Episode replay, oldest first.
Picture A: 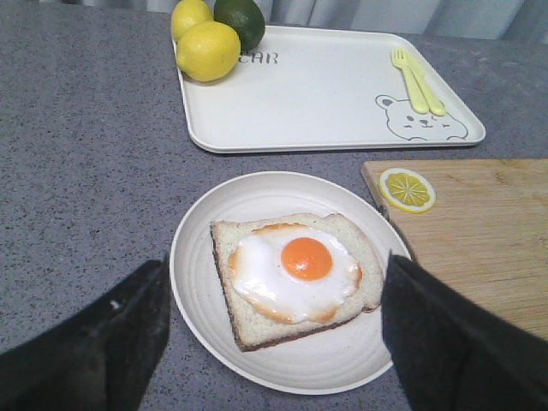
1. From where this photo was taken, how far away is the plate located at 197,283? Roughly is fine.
327 millimeters.
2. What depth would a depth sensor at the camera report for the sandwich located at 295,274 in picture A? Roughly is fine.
326 millimeters.
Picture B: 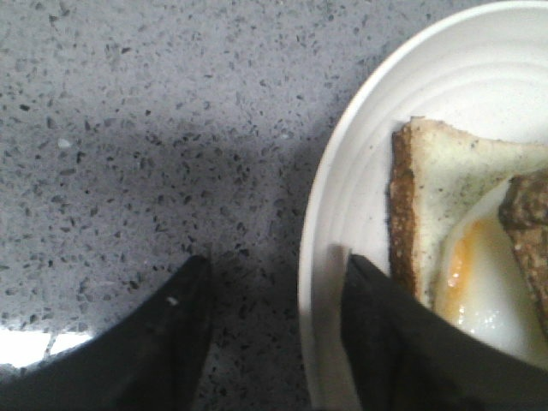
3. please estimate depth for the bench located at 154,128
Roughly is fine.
130 millimeters.
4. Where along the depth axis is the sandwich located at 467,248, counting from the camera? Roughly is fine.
120 millimeters.
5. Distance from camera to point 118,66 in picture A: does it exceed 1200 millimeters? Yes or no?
No.
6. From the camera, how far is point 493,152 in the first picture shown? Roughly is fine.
539 millimeters.
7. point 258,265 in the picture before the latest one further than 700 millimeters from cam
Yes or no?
No.
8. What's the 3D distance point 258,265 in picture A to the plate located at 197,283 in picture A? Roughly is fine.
50 millimeters.
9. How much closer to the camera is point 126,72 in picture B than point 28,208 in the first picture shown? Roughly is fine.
218 millimeters.
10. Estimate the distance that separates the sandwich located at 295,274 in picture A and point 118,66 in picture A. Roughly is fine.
345 millimeters.
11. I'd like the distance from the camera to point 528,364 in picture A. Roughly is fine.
66 millimeters.
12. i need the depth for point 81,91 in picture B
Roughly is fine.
127 millimeters.
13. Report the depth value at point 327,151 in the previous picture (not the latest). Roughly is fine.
474 millimeters.
